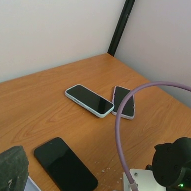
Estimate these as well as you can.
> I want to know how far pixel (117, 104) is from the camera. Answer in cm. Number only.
62.9
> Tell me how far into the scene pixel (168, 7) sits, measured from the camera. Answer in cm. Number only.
73.3
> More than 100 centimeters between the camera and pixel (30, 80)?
no
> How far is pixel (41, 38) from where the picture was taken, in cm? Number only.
60.4
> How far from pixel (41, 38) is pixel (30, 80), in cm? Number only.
13.4
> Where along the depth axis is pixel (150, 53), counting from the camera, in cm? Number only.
84.8
